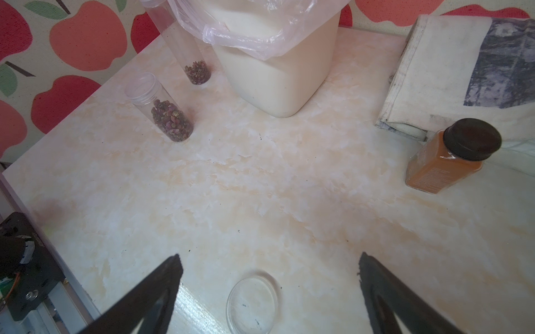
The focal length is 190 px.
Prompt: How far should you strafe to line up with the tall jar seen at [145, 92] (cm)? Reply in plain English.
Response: For the tall jar seen at [145, 92]: 20 cm left.

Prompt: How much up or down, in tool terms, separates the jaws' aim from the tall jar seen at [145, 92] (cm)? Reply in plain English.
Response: Shift 5 cm up to line up.

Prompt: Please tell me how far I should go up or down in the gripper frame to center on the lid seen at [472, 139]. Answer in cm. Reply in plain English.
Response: The up/down move of the end effector in its own frame that lines it up with the lid seen at [472, 139] is 2 cm up.

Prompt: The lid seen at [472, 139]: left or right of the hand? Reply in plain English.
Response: It's right for the lid seen at [472, 139].

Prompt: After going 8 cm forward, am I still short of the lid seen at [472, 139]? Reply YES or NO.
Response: YES

